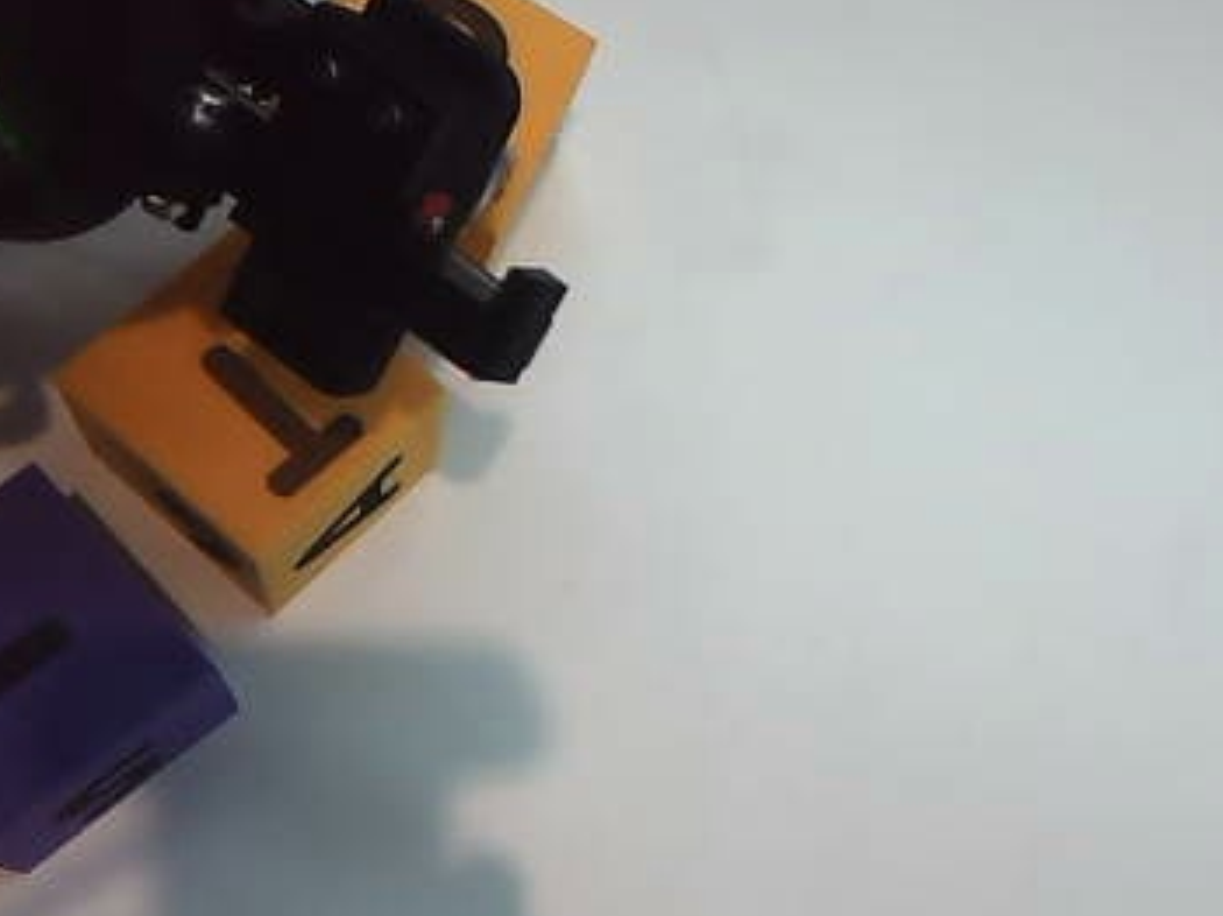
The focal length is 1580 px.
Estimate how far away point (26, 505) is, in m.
0.289
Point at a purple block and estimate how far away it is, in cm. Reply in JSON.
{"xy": [12, 666], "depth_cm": 28.2}
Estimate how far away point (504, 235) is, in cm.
37.7
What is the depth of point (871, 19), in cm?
41.9
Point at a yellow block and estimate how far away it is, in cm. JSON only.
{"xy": [267, 466], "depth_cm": 30.2}
